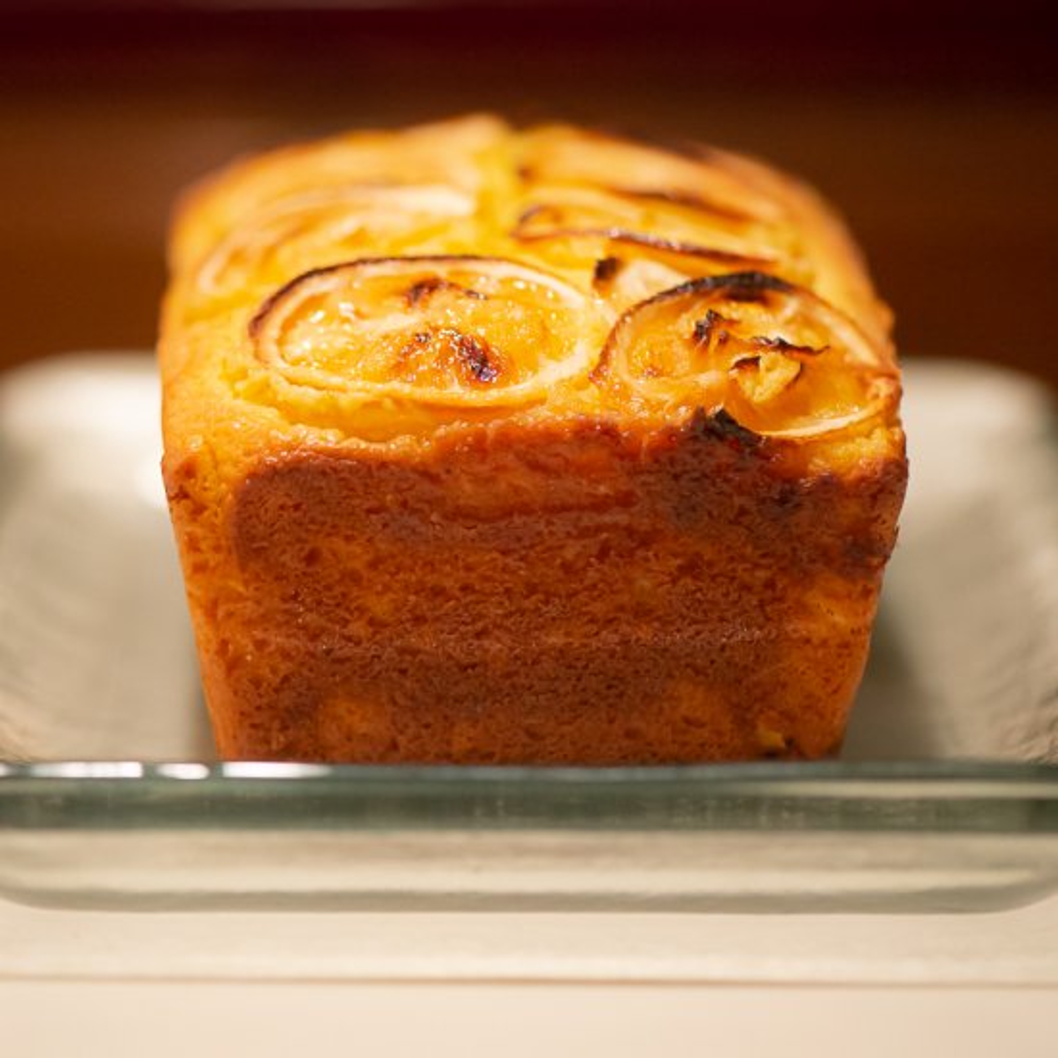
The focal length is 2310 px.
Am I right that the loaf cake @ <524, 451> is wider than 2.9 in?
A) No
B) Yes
B
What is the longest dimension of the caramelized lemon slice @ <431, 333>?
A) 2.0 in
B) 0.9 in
A
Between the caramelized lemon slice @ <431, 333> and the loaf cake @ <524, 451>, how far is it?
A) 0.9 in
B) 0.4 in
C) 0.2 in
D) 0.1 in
A
